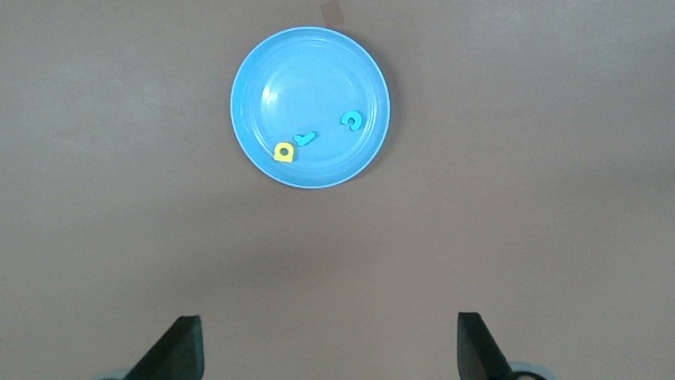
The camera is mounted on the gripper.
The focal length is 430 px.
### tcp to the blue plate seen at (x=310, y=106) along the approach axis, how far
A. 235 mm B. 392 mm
B

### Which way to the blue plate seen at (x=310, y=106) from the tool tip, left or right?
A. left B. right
A

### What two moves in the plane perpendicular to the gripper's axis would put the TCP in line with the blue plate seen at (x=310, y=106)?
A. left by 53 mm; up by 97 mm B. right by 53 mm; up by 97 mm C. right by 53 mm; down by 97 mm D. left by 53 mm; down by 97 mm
A

